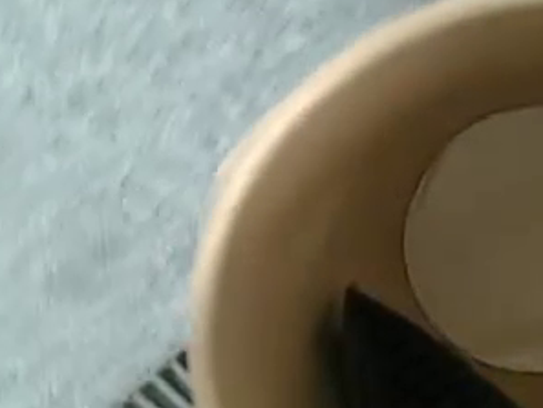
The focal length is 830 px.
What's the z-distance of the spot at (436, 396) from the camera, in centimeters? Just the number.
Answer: 10.5
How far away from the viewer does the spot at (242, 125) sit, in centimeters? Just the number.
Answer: 22.6
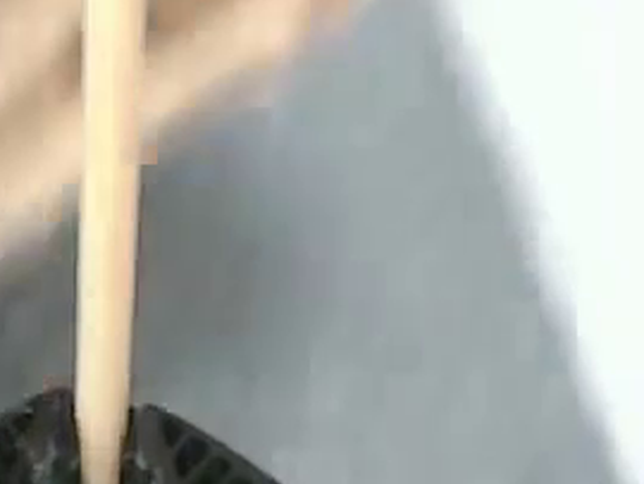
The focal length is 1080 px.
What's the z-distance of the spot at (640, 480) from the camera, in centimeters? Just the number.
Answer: 48.8
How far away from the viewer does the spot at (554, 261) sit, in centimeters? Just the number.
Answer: 48.7
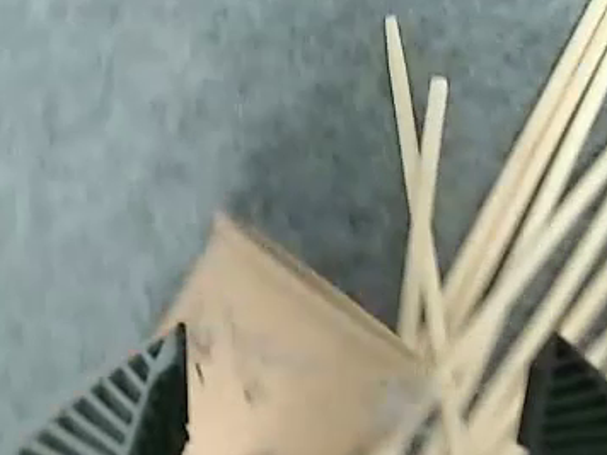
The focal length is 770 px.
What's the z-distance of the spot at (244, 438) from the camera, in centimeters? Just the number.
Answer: 17.8
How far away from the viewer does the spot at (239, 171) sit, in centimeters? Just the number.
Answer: 22.7
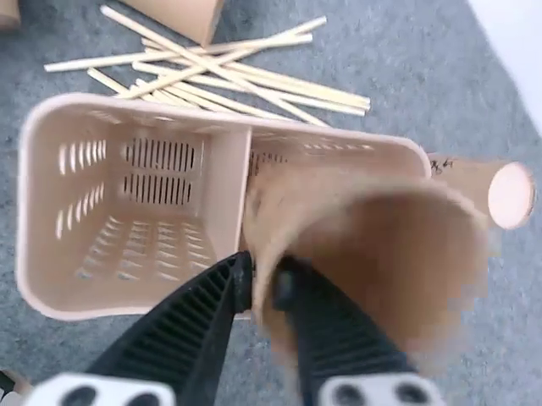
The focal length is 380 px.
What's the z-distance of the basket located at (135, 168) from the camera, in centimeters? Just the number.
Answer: 28.7
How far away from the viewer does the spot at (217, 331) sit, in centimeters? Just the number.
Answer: 9.9
